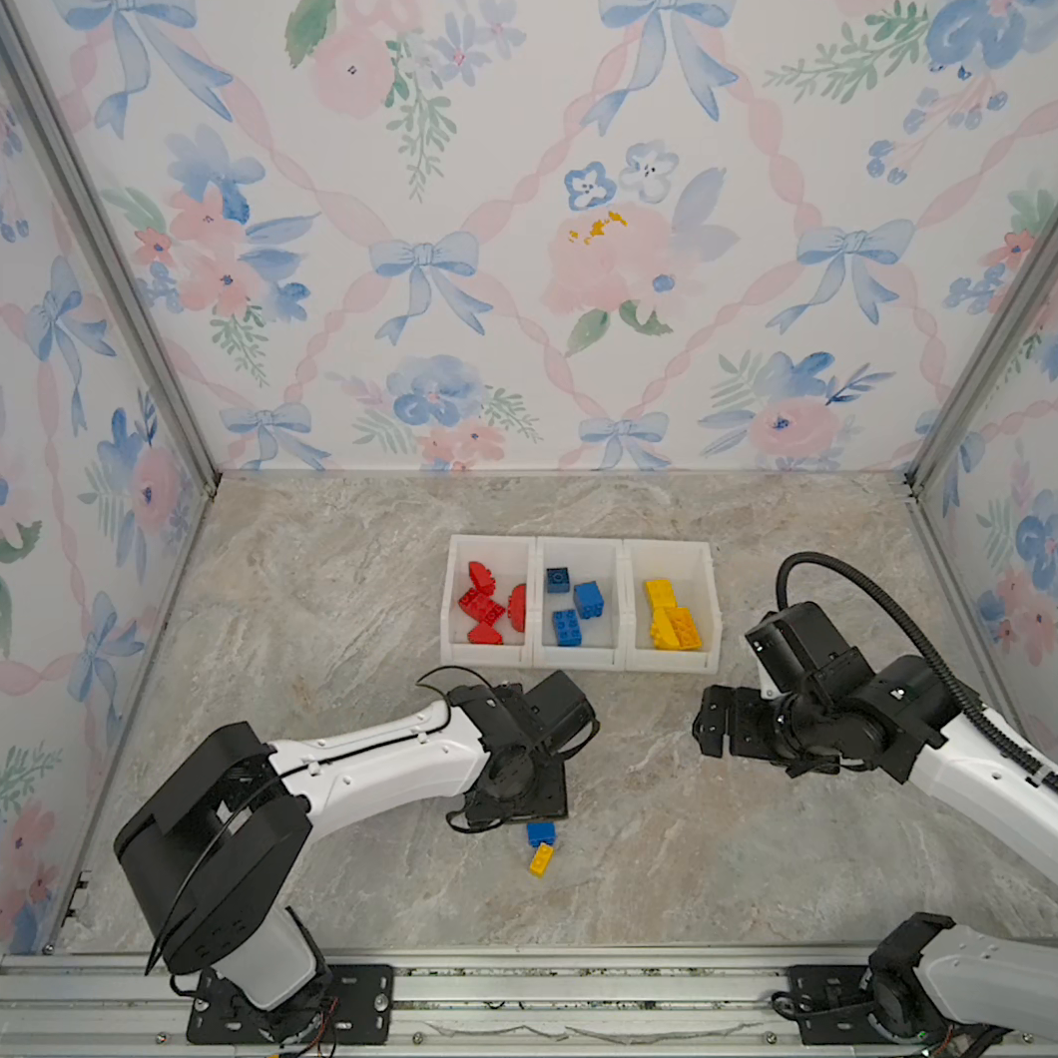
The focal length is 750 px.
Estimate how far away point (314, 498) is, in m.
1.207
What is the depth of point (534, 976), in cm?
78.5
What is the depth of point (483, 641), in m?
1.032
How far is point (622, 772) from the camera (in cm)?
91.5
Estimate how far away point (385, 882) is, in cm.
83.4
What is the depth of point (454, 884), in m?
0.833
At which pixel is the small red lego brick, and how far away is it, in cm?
(486, 634), 103.2 cm
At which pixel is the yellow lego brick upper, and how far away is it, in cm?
(663, 596), 106.0 cm
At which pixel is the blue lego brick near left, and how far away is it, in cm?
(569, 634), 101.8 cm
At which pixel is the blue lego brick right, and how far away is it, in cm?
(589, 596), 105.2 cm
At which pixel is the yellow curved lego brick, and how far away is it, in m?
(689, 639), 1.011 m
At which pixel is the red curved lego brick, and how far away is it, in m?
(483, 586), 1.069 m
